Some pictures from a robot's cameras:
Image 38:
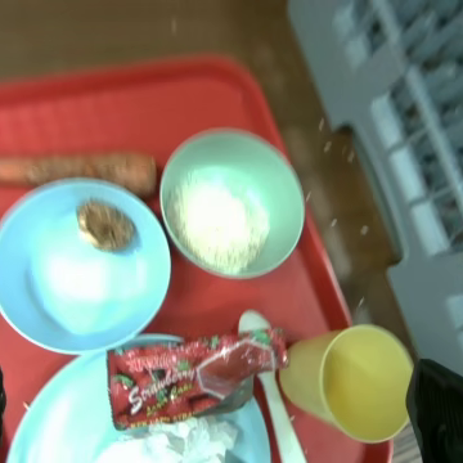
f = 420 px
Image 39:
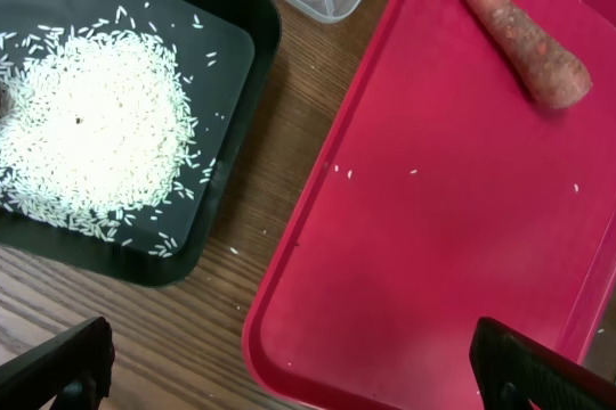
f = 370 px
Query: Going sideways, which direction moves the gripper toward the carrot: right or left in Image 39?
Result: Right.
